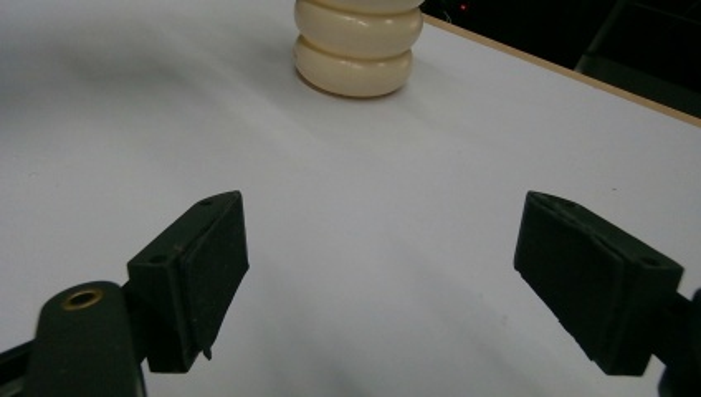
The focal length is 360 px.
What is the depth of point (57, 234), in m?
0.171
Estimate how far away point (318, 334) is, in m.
0.148
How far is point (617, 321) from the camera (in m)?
0.071
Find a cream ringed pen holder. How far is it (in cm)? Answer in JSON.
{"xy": [359, 33], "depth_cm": 25.3}
